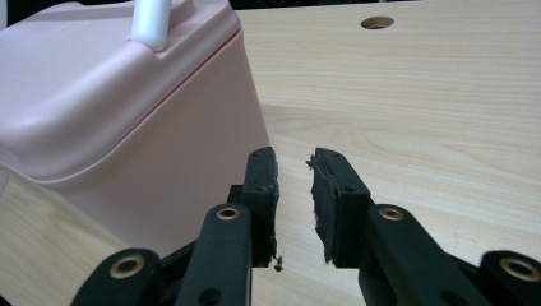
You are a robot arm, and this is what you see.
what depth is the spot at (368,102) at 12.0 inches
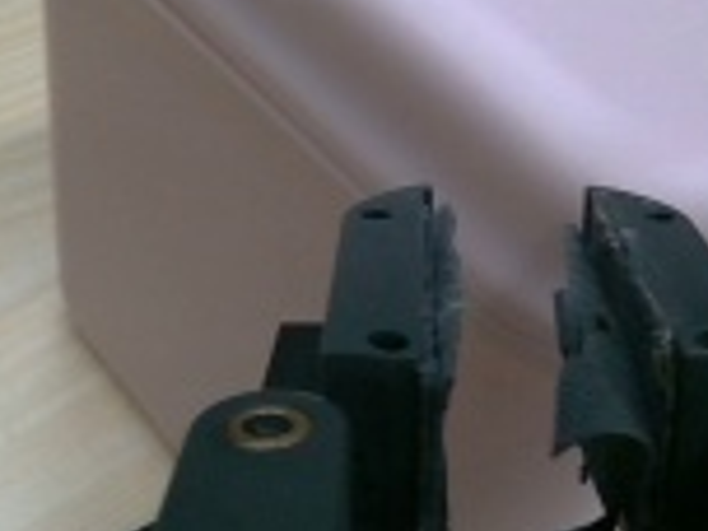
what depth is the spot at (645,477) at 3.0 inches
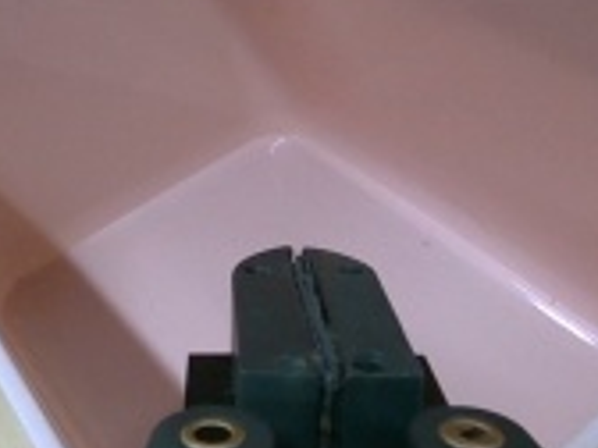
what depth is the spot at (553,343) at 9.5 inches
